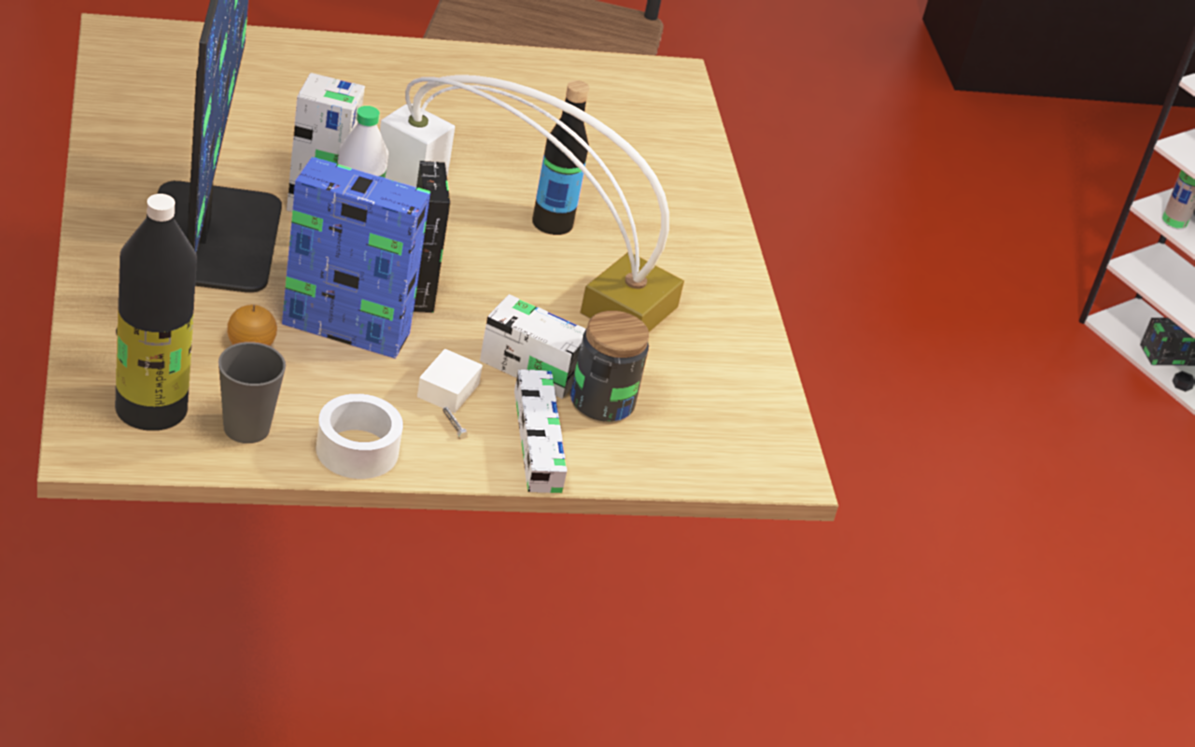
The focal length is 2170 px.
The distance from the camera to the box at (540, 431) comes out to two hundred sixty-eight centimetres.
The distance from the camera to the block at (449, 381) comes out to two hundred seventy-four centimetres.
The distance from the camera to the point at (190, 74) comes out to three hundred twenty-three centimetres.
